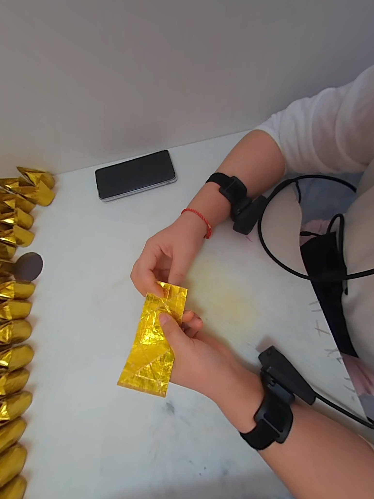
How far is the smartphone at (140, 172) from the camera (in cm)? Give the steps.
Opposite edges: (97, 186), (173, 165)
Physical size parallel to the image plane ≈ 16.4 cm
Apparent size = sqrt((173 - 97)^2 + (186 - 165)^2) = 79 px
Focal length ≈ 190 px
Depth = focal length * physical size / apparent size = 190 * 16.4 / 79 = 39.4 cm
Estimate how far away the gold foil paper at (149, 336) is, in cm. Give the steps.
Opposite edges: (171, 284), (141, 391)
Physical size parallel to the image plane ≈ 14.5 cm
Apparent size = sqrt((171 - 141)^2 + (391 - 284)^2) = 111 px
Depth = focal length * physical size / apparent size = 190 * 14.5 / 111 = 24.8 cm
